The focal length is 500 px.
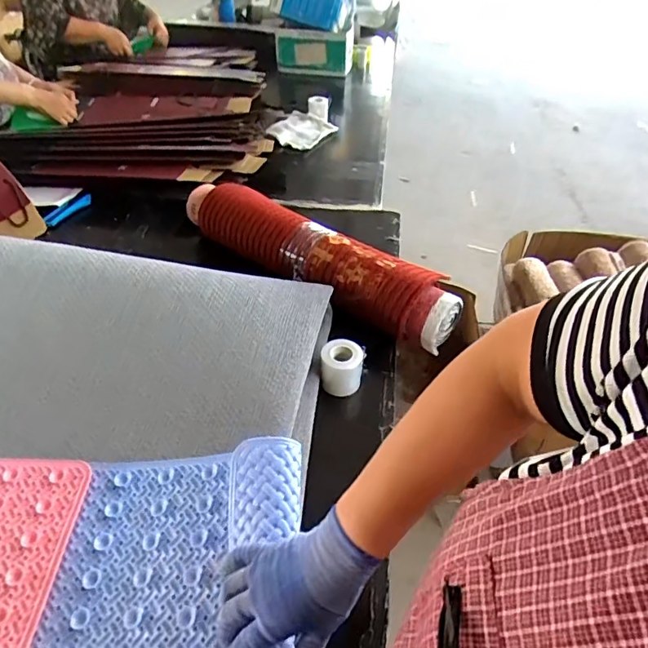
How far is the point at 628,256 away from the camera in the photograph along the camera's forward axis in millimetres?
1316

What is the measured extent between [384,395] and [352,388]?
5.1 centimetres

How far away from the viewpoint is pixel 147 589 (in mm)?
525

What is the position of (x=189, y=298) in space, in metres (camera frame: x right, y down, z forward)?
(-0.199, -0.038, 0.737)

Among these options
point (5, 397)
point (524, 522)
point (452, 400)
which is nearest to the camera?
point (524, 522)

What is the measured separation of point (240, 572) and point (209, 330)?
0.343m

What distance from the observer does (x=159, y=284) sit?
0.748 m

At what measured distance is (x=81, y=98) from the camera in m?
1.457

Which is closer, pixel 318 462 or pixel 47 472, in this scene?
pixel 47 472

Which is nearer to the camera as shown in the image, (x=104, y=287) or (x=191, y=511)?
(x=191, y=511)

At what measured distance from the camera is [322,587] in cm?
42.6

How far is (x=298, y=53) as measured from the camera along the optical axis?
1.638m

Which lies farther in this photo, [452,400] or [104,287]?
[104,287]

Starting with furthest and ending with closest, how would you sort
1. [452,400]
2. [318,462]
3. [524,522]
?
[318,462] > [452,400] > [524,522]

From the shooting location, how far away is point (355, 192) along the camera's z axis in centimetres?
120.8

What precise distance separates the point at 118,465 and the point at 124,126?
772 millimetres

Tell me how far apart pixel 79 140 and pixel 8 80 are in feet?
1.538

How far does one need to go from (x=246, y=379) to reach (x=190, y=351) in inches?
3.67

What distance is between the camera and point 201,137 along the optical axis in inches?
42.81

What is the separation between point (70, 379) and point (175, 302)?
176 mm

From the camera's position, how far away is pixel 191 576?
20.72 inches

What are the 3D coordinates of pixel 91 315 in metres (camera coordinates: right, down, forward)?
(-0.337, -0.012, 0.722)

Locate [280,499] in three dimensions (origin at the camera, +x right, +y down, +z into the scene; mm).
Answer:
(-47, 188, 536)
